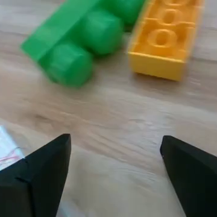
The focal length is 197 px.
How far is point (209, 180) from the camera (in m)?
0.068
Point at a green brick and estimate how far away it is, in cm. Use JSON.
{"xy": [80, 43], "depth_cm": 13.0}
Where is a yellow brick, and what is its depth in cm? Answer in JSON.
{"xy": [168, 33], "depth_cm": 11.3}
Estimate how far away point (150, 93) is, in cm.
11.2
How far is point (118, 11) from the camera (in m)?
0.136
